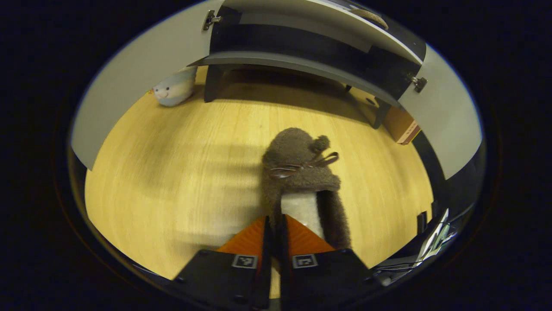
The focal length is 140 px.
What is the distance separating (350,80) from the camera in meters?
0.20

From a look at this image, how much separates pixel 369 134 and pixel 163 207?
0.49 metres

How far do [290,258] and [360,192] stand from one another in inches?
8.13

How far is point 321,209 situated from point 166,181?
232 millimetres

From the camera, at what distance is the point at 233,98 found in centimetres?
28.9

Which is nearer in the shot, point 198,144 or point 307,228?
point 307,228

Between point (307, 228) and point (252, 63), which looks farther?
point (252, 63)

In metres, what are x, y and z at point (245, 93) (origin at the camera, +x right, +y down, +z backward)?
(-0.075, -0.180, -0.306)

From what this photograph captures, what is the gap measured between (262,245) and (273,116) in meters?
0.26

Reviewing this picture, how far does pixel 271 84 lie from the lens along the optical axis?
1.160 ft

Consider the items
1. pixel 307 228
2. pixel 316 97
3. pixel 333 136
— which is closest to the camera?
pixel 307 228

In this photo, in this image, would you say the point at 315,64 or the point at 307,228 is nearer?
the point at 307,228

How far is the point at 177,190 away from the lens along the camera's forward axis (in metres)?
0.16

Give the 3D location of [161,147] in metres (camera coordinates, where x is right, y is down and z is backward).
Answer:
(-0.207, -0.020, -0.188)

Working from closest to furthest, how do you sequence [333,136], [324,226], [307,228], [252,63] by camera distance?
1. [307,228]
2. [324,226]
3. [252,63]
4. [333,136]

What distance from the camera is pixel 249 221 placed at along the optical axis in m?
0.16

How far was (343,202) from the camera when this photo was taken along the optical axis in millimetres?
195

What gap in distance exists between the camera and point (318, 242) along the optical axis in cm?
8.5

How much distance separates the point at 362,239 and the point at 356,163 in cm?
17.1

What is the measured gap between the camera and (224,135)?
0.23 metres

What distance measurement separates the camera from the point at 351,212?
0.19 meters

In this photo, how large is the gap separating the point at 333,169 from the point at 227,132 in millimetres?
201

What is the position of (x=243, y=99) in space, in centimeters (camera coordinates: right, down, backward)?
(-7.3, -15.4, -29.2)
